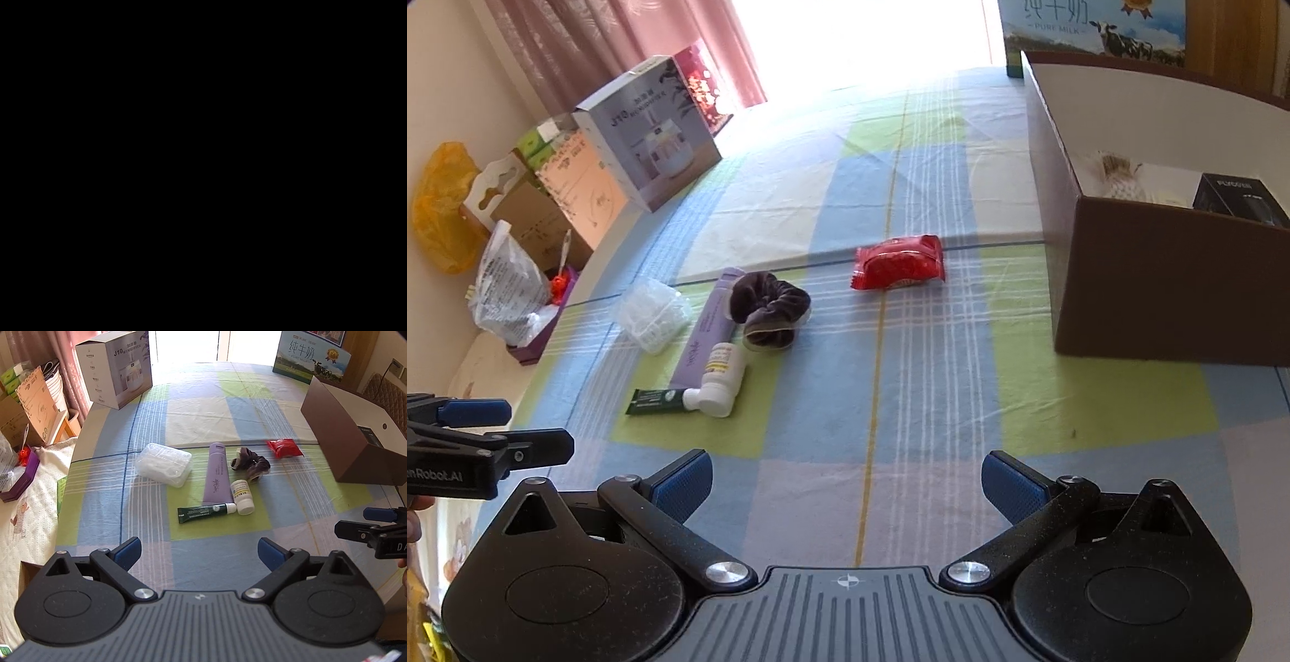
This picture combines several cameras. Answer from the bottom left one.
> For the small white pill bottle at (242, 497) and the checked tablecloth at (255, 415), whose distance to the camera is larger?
The checked tablecloth
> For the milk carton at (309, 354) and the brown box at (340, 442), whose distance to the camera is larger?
The milk carton
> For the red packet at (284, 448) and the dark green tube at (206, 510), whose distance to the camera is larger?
The red packet
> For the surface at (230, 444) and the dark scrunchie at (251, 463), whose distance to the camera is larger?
The surface at (230, 444)
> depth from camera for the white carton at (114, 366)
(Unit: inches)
About 12.4 inches
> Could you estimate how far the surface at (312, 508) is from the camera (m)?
About 0.288 metres
